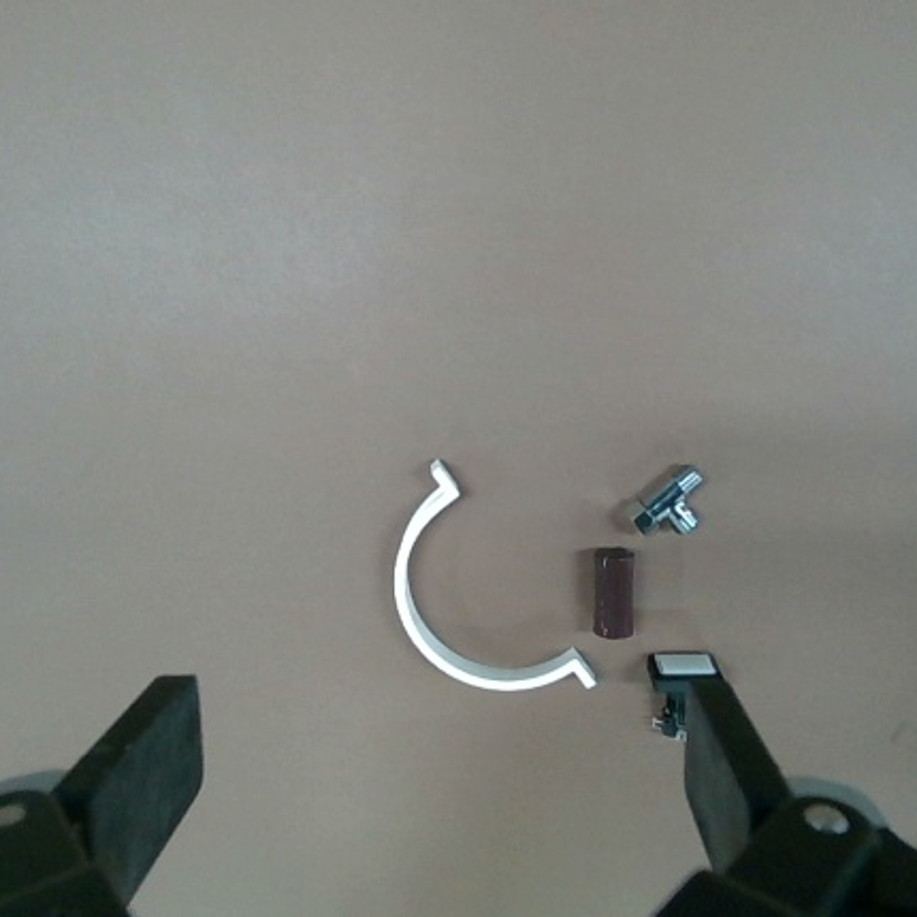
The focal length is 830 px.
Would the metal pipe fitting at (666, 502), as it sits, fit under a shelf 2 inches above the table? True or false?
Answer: True
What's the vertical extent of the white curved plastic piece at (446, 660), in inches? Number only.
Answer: 0.8
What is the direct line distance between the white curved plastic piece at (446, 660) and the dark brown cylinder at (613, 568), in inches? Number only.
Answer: 5.4
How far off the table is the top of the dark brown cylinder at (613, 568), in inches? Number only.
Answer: 0.9
